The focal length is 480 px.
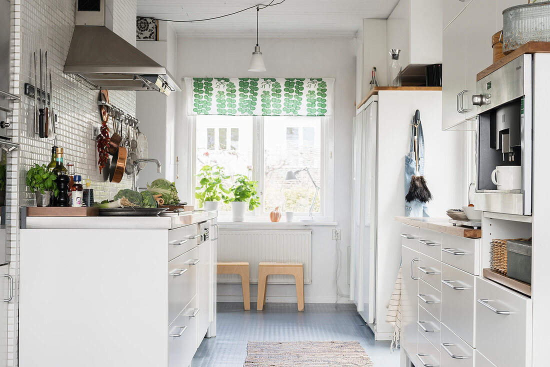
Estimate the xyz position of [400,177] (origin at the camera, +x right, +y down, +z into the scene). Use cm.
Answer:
(90, -5, 349)

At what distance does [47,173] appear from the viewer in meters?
2.05

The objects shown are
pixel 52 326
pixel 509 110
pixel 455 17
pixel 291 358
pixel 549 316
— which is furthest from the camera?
pixel 291 358

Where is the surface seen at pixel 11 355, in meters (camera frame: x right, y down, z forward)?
(-1.07, 0.70, 1.96)

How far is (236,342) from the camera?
3414 millimetres

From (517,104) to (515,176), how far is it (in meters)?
0.26

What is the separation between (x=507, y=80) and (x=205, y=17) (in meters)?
3.31

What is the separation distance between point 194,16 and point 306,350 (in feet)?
9.74

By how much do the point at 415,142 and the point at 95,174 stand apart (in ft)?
7.04

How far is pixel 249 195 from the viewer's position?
15.3 ft

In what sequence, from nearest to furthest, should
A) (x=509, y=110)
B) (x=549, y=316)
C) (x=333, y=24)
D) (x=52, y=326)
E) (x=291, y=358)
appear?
(x=549, y=316) < (x=509, y=110) < (x=52, y=326) < (x=291, y=358) < (x=333, y=24)

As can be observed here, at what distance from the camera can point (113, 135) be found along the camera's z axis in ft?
9.48

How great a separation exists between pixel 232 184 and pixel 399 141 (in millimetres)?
1934

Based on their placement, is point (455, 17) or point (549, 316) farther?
point (455, 17)

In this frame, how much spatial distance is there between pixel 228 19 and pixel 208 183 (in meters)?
1.54

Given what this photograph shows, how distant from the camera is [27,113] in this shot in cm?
204

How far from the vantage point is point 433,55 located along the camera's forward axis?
3424 mm

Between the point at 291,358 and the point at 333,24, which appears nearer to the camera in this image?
the point at 291,358

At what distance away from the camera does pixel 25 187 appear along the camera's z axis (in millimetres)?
2027

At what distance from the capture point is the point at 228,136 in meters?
4.86

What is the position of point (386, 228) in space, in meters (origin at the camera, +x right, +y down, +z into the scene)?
(0.81, 0.32, 3.49)

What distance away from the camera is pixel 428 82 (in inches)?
140
